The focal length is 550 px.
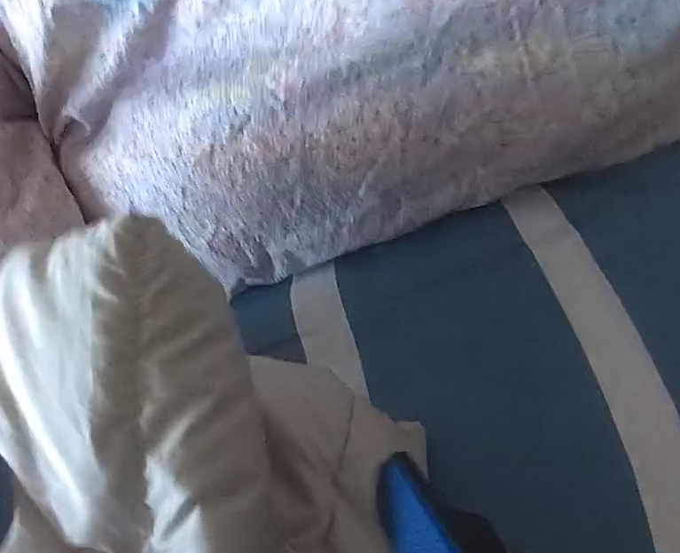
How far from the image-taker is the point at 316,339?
250 mm

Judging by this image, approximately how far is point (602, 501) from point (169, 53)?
0.26 m

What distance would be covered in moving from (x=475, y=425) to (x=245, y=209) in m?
0.16

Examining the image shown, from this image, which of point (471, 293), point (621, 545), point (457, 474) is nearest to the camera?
point (621, 545)

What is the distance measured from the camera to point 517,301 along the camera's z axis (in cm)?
21.7

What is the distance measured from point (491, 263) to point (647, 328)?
0.252 ft

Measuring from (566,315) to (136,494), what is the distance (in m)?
0.17

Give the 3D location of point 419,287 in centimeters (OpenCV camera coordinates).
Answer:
(3.6, 0.4, 24.4)

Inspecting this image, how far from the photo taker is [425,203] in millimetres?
260

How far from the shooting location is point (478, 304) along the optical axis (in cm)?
22.5

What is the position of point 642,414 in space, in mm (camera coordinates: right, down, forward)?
(109, 43, 165)

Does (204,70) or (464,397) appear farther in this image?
(204,70)

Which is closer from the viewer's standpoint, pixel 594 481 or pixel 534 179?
pixel 594 481

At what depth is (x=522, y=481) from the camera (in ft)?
0.56

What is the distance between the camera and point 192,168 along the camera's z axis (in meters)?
0.27

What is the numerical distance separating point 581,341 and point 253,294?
0.17 meters

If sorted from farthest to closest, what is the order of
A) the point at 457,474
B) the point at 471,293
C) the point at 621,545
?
the point at 471,293 > the point at 457,474 > the point at 621,545

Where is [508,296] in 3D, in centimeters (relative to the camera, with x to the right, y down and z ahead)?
(7.1, 0.7, 22.0)

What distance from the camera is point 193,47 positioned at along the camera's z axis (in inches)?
9.39

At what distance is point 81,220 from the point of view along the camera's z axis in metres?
0.31

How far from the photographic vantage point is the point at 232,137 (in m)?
0.26
